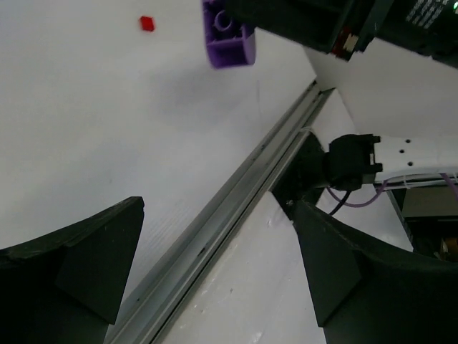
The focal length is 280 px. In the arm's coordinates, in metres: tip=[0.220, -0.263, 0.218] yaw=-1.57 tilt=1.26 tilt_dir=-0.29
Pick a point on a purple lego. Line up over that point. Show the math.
Purple lego: at (230, 39)
Going straight down, the gripper lands at: (98, 227)
Gap right in the picture ≈ 0.022 m
Gap up in the picture ≈ 0.130 m
Picture right, in the arm's axes = (cos(yaw), sin(yaw)) = (cos(-1.57), sin(-1.57)) = (0.001, -1.000)
Picture up, in the arm's axes = (-sin(yaw), cos(yaw)) = (1.000, 0.001)
Move = gap right · picture right + gap up · picture up = 0.022 · (0.001, -1.000) + 0.130 · (1.000, 0.001) = (0.130, -0.022) m
Target = tip + move = (0.220, -0.263) + (0.130, -0.022) = (0.350, -0.285) m
Length of the move = √(0.130² + (-0.022)²) = 0.132 m
Lined up to begin with (within 0.02 m)? 0.132 ≥ 0.02, so no
